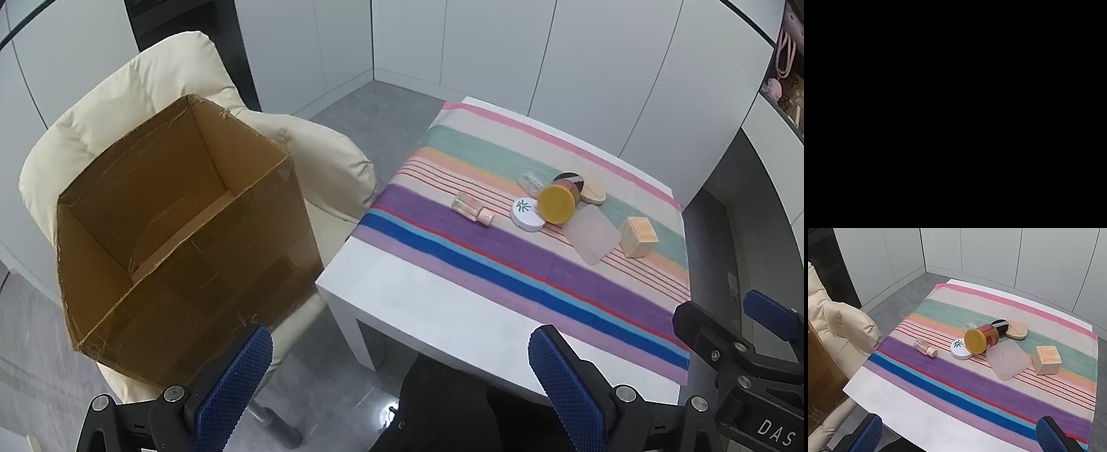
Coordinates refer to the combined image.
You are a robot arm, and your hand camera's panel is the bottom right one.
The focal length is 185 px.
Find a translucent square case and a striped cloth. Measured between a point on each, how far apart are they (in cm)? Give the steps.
Translucent square case: at (1006, 359), depth ≈ 39.6 cm
Striped cloth: at (987, 390), depth ≈ 37.9 cm
Gap across the image ≈ 7.8 cm
Depth gap = 39.6 - 37.9 = 1.7 cm
Total distance = √(gap across the image² + depth gap²) = √(7.8² + 1.7²) = 8.0 cm
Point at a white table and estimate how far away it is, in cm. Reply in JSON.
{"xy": [903, 402], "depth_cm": 37.2}
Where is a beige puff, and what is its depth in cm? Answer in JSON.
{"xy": [1017, 328], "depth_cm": 45.7}
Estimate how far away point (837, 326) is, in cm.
52.6
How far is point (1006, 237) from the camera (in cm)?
98.6
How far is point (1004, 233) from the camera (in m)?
0.969
